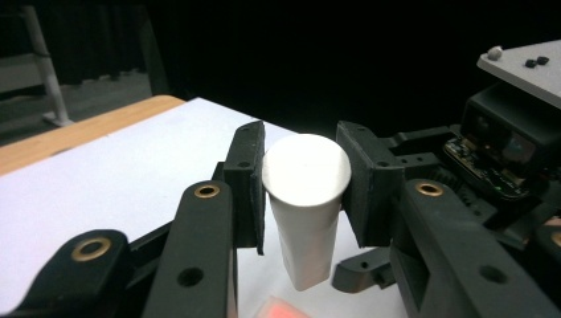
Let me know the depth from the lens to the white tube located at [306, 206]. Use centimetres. roughly 9.2 cm
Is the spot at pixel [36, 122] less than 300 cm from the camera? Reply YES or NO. YES
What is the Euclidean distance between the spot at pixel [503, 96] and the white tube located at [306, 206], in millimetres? roughly 141 mm
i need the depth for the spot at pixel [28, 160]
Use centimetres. roughly 36.9 cm
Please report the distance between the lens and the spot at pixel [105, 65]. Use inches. roughly 83.9 in
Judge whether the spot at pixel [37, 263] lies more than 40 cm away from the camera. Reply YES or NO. NO
